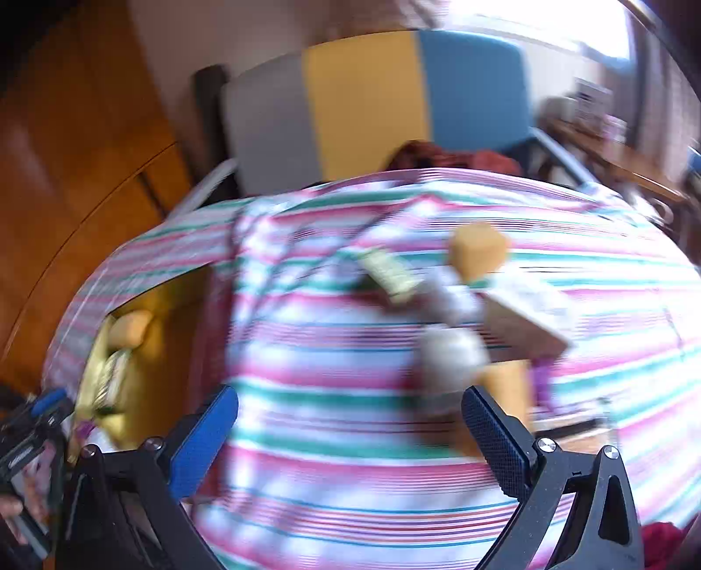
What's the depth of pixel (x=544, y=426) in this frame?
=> I'd estimate 15.9 cm.
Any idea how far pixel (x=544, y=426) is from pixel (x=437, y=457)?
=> Roughly 9.4 cm in a straight line.
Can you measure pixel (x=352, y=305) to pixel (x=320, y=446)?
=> Best guess: 15.2 cm.
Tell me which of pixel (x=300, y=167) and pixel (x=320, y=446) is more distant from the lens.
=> Probably pixel (x=300, y=167).
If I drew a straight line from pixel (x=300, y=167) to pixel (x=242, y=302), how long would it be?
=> The distance is about 76.2 cm.
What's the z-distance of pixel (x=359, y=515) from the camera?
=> The depth is 16.3 cm.
